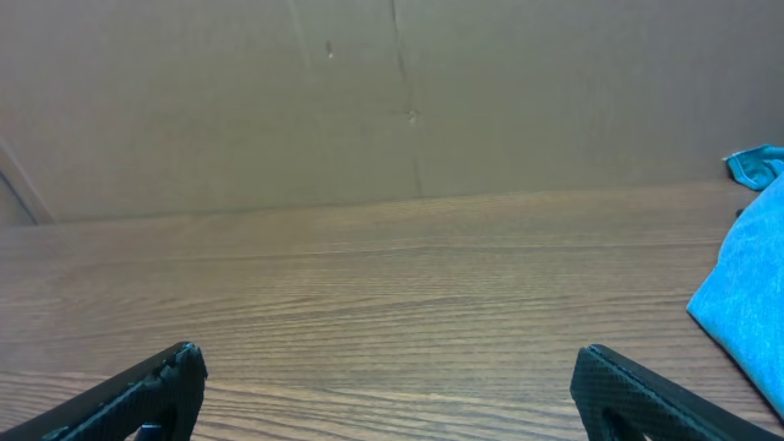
Question: Measure how far the denim at pixel (736, 305) is from the gripper's fingertips. Roughly is fine.
Answer: 13 in

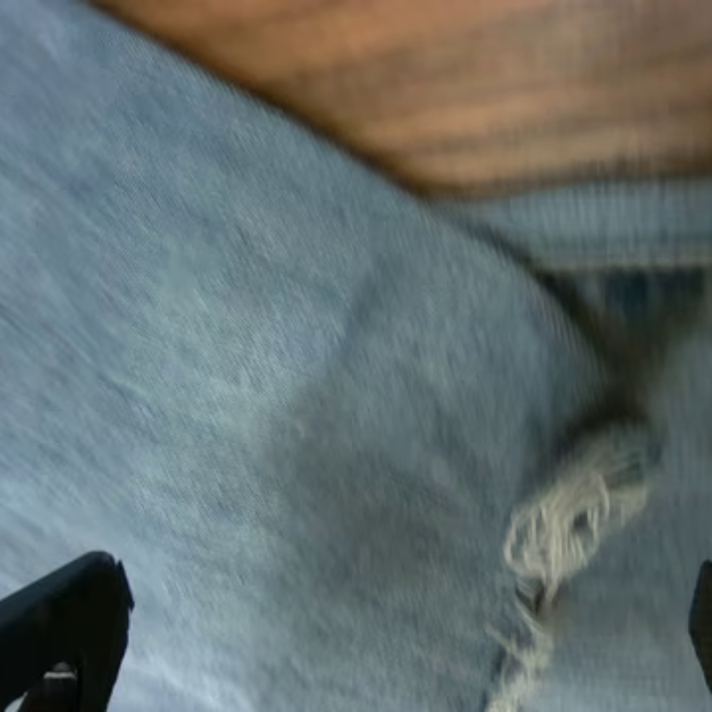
Question: Measure how far the jeans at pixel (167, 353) is from the gripper's fingertips. Roughly is fine.
Answer: 4 in

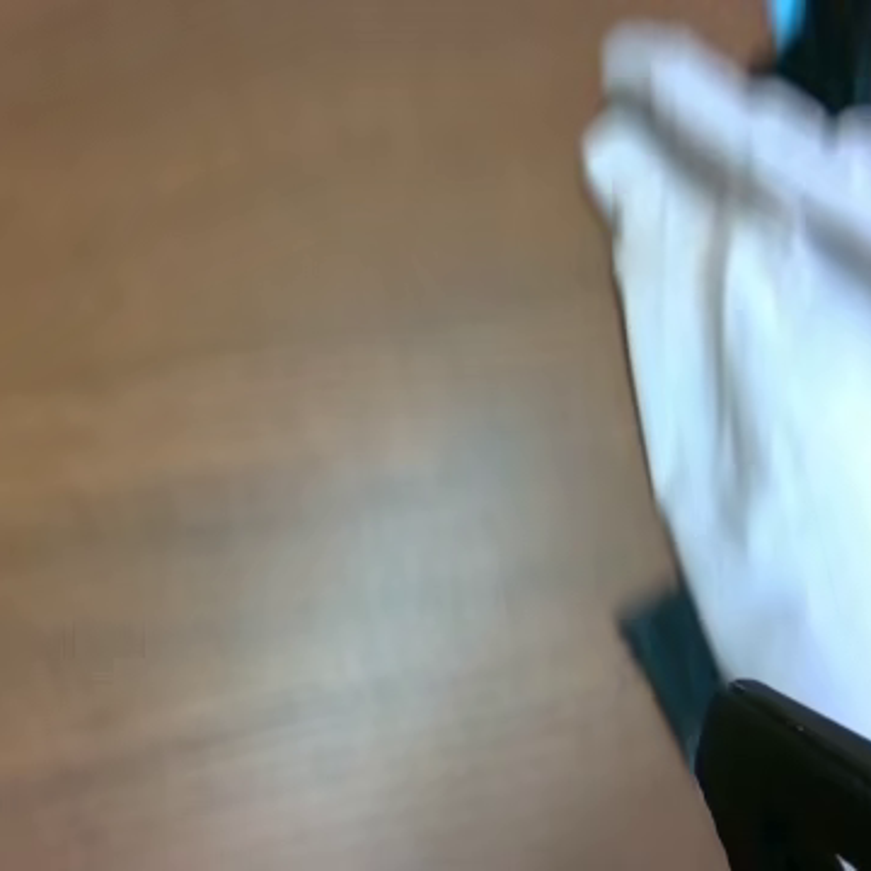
Question: Measure how far the white garment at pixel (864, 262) is from the gripper's fingertips. Roughly is fine.
Answer: 13 in

